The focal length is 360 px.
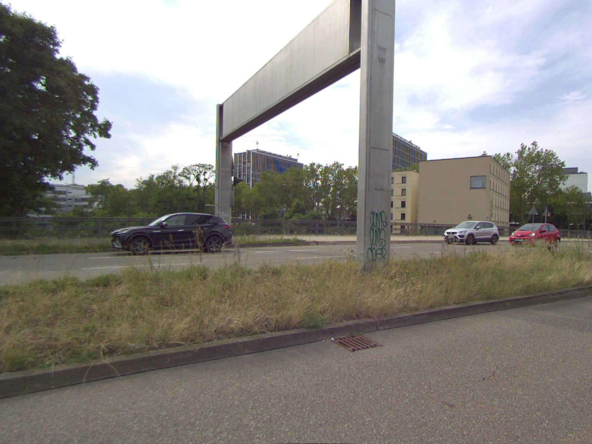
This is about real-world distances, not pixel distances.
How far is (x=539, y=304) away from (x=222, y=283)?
6.04 meters

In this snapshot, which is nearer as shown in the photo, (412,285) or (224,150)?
(412,285)

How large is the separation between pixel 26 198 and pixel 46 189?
1.74 m

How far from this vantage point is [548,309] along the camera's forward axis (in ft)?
21.0

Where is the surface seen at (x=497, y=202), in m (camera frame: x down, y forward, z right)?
(-3.76, 72.43, 41.54)

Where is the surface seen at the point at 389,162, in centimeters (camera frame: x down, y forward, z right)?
(-134, 844, 222)

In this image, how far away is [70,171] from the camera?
871 inches

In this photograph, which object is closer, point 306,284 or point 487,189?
point 306,284

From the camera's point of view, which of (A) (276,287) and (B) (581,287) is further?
(B) (581,287)

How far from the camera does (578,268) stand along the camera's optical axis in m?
8.72

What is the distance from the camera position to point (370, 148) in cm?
817

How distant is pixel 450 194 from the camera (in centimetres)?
6650

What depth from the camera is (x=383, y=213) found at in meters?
8.40

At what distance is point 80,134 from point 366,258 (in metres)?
22.7

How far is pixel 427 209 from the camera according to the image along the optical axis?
69103 millimetres

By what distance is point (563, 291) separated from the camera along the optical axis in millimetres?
7623

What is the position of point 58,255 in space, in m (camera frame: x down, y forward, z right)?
(1.14, 13.50, -8.38)

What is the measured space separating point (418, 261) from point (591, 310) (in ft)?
12.3

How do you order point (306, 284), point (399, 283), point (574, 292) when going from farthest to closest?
point (574, 292)
point (399, 283)
point (306, 284)

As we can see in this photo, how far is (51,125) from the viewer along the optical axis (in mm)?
19715

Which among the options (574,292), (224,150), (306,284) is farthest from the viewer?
(224,150)

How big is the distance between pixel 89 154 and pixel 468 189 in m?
60.5

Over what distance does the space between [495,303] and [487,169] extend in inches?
2565
